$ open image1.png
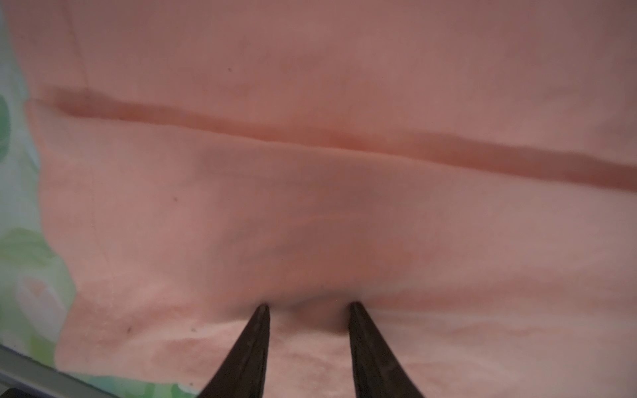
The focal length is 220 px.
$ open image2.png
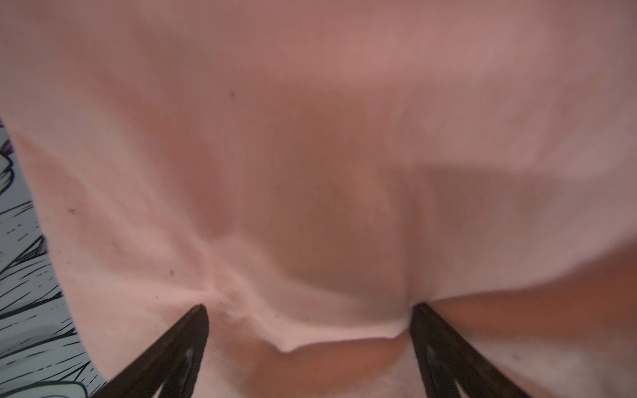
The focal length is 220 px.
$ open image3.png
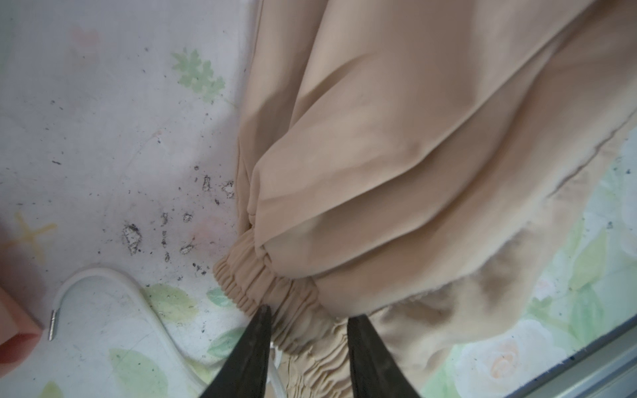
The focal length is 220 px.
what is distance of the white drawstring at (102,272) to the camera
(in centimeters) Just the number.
14.4
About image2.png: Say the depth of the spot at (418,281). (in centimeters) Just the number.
8.7
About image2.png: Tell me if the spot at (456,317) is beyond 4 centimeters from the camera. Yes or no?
Yes.
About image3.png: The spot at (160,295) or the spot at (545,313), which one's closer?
spot at (160,295)
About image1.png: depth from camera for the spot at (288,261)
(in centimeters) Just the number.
8.7
